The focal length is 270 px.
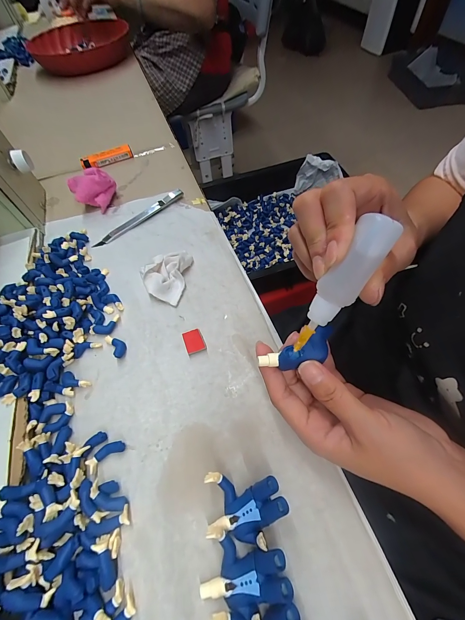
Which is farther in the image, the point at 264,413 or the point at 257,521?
the point at 264,413

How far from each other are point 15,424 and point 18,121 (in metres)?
0.703

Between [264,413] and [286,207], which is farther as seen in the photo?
[286,207]

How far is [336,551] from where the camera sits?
0.179 meters

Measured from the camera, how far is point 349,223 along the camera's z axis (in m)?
0.144

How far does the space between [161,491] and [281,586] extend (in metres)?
0.098

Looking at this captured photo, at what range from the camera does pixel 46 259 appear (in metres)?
0.309

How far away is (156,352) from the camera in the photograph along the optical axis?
26.3 cm

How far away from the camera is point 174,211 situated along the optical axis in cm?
36.8

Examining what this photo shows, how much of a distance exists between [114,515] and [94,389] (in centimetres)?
10.1

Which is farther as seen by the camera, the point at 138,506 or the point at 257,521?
the point at 138,506

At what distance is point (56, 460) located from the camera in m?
0.210

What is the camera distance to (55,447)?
22.0cm

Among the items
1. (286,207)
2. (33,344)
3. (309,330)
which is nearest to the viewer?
(309,330)

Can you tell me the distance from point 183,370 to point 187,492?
95 mm

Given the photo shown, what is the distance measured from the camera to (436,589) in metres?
0.240

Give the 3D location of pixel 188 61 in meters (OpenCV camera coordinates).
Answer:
(-0.138, -0.783, 0.860)

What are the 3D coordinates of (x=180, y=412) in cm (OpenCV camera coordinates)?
(-4.5, 8.8, 23.3)

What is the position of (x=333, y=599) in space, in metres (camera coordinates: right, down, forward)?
(0.062, 0.179, 0.168)

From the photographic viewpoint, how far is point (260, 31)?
34.11 inches

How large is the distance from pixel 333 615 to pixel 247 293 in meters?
0.243

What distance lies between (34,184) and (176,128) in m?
0.854

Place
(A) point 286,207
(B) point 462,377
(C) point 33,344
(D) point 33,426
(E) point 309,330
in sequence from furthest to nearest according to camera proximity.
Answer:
(A) point 286,207, (C) point 33,344, (D) point 33,426, (B) point 462,377, (E) point 309,330
